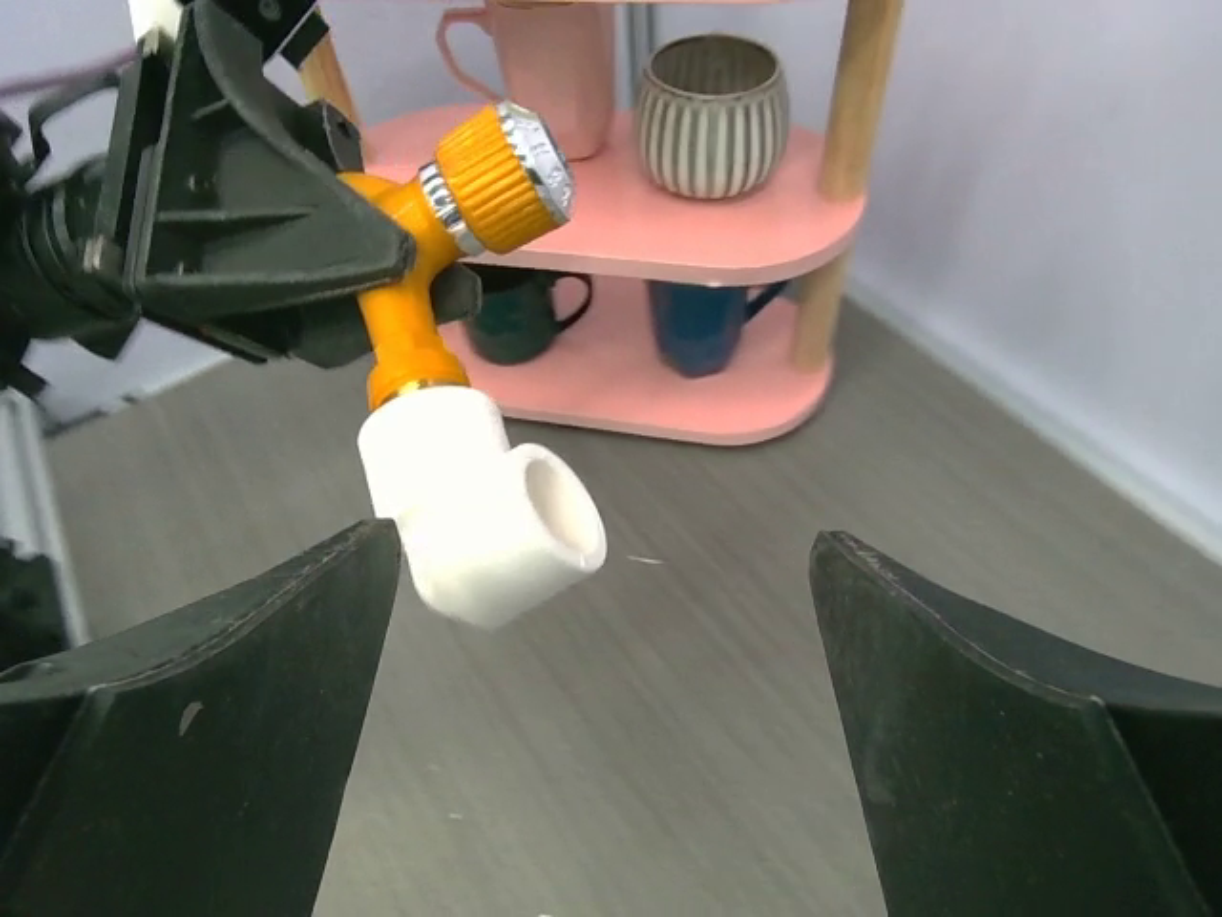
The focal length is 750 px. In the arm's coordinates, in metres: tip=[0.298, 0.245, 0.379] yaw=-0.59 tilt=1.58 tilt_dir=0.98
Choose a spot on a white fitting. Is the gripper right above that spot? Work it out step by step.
White fitting: pixel (499, 524)
Going straight down, the gripper lands at: (634, 895)
Gap right in the image: about -0.023 m
Gap up in the image: about 0.011 m
Image right, in the arm's axes = (cos(yaw), sin(yaw)) = (cos(-0.59), sin(-0.59)) = (0.831, -0.556)
Image up, in the arm's axes = (-sin(yaw), cos(yaw)) = (0.556, 0.831)
Move = gap right * image right + gap up * image up = -0.023 * (0.831, -0.556) + 0.011 * (0.556, 0.831) = (-0.013, 0.022) m
Target = tip + move = (0.298, 0.245) + (-0.013, 0.022) = (0.285, 0.267) m
Length of the move = sqrt((-0.013)^2 + 0.022^2) = 0.026 m
Lined up (within 0.02 m)? 0.026 >= 0.02, so no
